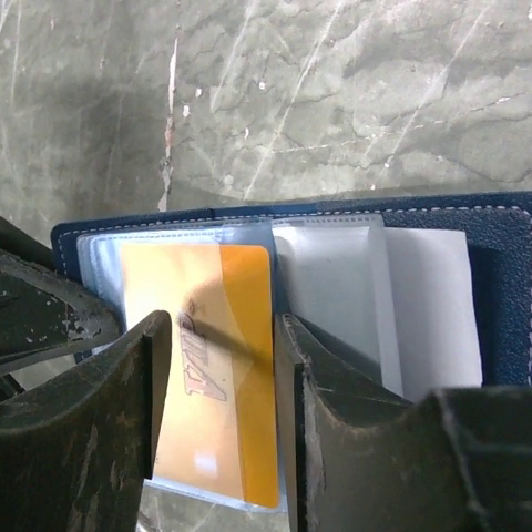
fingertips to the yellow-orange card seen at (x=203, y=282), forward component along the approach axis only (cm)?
0.5 centimetres
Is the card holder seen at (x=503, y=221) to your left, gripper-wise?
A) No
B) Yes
A)
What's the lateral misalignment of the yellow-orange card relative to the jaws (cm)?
0.5 centimetres to the left
